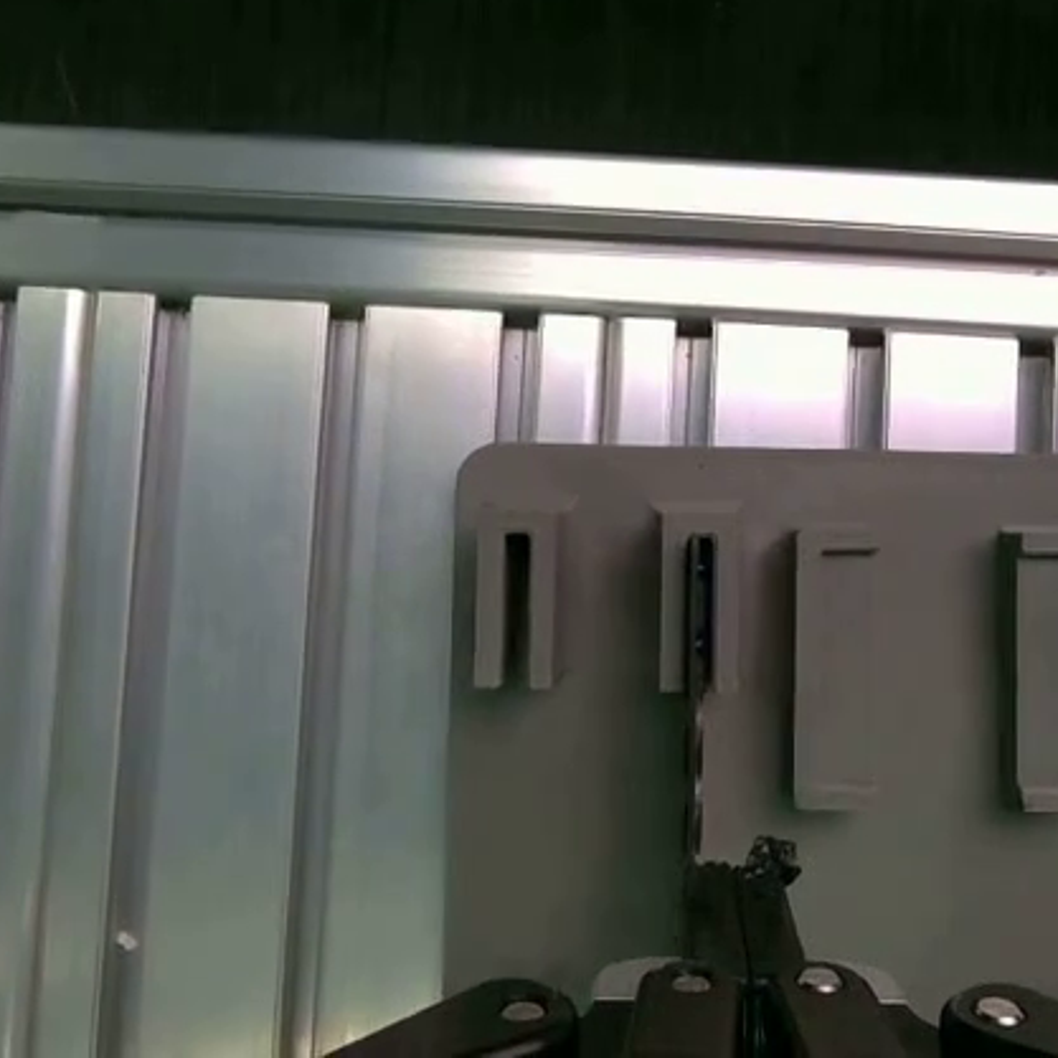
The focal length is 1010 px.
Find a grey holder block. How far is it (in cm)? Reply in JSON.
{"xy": [1051, 612], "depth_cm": 21.2}
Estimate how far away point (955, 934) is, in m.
0.218
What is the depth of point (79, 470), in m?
0.221
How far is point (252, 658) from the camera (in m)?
0.220
